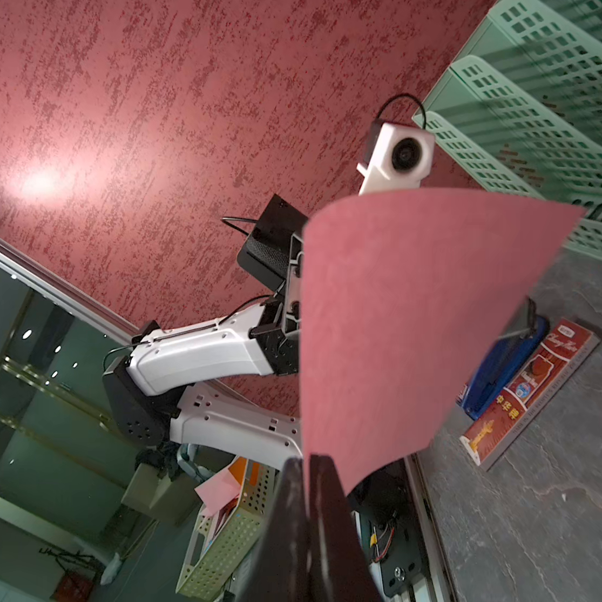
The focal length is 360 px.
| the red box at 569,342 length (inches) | 8 |
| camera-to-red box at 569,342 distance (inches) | 16 |
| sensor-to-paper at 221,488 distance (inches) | 32 |
